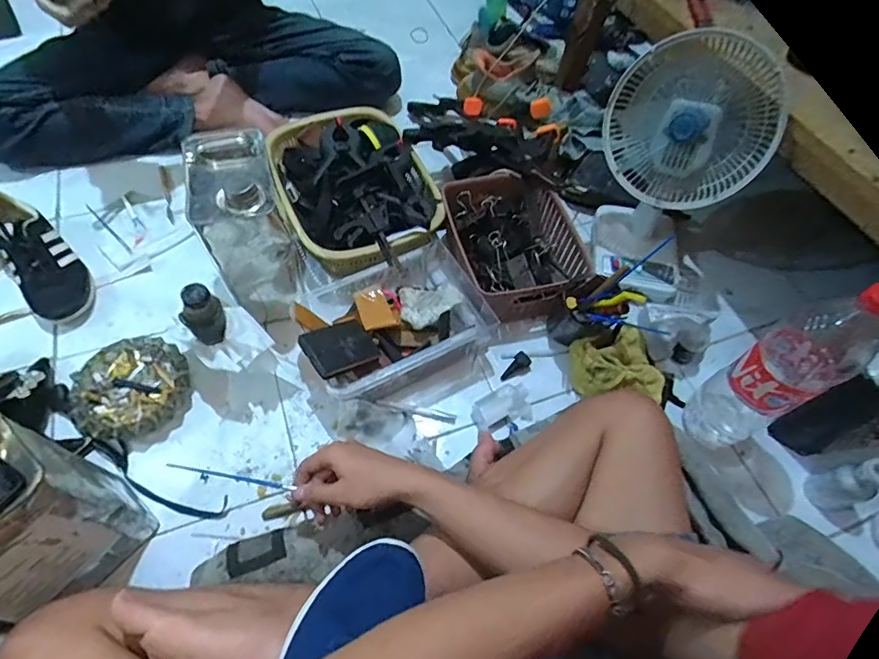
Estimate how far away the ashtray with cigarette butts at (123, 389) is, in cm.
68.7
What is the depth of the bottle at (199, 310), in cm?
62.1
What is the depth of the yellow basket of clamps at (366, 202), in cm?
85.9
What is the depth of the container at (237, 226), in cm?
72.0
